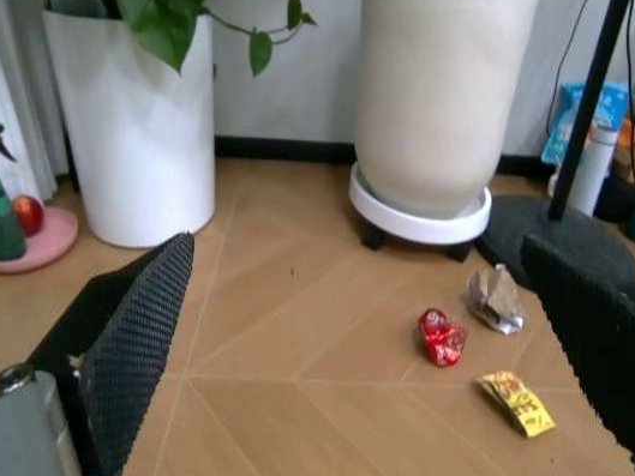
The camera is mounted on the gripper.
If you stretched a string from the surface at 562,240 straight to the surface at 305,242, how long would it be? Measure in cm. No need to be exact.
Around 69 centimeters.
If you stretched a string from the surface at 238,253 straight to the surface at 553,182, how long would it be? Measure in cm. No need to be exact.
Around 105 centimeters.
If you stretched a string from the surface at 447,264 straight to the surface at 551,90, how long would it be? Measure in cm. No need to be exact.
Around 75 centimeters.
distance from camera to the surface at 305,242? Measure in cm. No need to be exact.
Around 106 centimeters.
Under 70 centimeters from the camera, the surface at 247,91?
No.
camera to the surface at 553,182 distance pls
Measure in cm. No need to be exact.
Around 130 centimeters.
